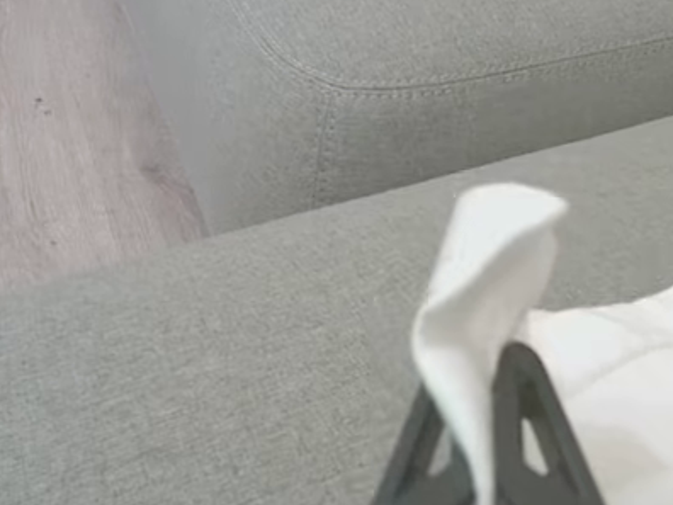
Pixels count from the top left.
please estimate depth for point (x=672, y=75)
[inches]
approximately 20.5 in
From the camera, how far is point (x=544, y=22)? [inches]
approximately 20.0 in
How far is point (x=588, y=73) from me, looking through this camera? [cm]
approximately 50.3 cm
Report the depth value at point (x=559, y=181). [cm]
approximately 35.1 cm
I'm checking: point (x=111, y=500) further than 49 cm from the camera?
no
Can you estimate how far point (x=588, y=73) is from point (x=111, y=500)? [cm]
approximately 38.8 cm
